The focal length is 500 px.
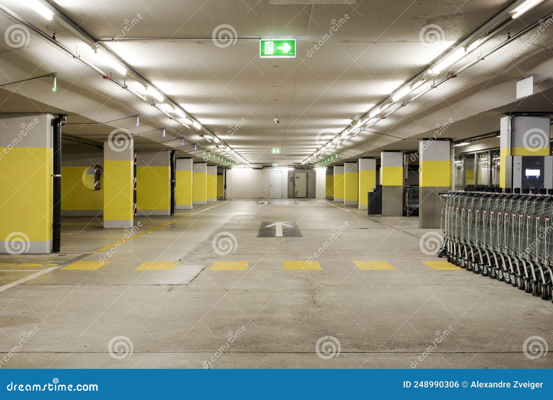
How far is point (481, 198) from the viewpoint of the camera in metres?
9.47

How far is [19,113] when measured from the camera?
1171 centimetres

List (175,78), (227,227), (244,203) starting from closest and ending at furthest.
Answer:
(175,78) → (227,227) → (244,203)

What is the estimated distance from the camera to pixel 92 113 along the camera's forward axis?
13.2 metres

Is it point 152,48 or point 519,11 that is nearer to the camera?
point 519,11

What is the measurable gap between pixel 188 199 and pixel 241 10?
25.7 metres

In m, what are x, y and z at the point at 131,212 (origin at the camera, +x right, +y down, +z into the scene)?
(-5.42, 0.46, 18.73)

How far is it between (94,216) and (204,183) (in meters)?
14.0

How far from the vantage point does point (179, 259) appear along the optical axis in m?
11.1

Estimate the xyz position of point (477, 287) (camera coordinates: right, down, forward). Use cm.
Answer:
(330, 143, 822)

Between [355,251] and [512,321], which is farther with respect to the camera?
[355,251]

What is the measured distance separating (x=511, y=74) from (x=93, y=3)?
7733 millimetres

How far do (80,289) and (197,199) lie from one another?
3058 centimetres

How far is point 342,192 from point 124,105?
3436cm

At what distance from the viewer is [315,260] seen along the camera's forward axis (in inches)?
428

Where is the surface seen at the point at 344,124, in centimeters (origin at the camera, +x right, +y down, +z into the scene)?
(276, -308, 2053)

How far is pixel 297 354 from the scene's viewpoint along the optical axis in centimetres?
485

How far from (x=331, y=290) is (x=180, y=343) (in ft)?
10.9

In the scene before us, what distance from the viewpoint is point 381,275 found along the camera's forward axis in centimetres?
923

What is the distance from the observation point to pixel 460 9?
23.2ft

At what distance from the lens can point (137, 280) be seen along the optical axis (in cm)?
857

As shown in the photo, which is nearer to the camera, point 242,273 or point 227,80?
point 242,273

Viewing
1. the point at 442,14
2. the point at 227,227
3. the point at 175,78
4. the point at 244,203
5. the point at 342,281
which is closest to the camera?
the point at 442,14
